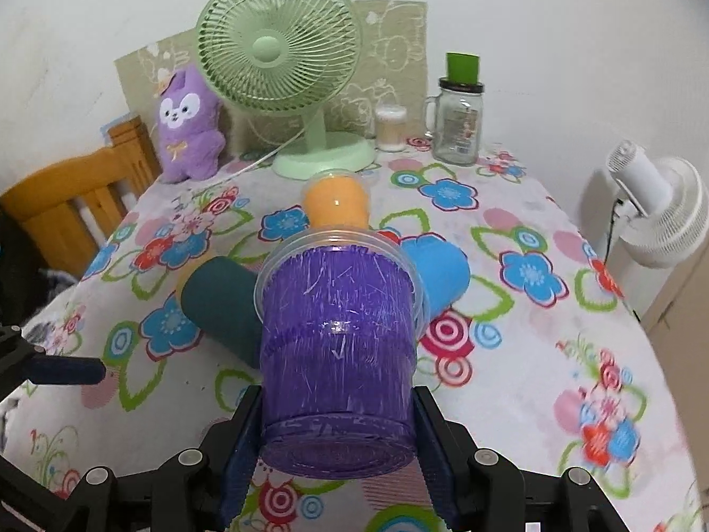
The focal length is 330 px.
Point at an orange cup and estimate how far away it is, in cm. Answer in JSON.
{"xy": [335, 200], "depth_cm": 31.0}
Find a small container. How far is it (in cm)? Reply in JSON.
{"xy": [391, 118], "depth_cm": 47.9}
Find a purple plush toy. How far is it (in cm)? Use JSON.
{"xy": [190, 137], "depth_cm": 47.2}
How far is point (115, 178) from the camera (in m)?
0.564
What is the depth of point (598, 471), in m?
0.166
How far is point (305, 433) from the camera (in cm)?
8.5
